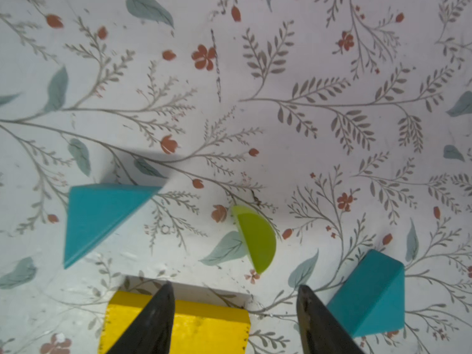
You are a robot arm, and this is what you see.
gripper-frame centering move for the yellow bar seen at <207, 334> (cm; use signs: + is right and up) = -2, -6
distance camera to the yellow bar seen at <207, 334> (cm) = 13
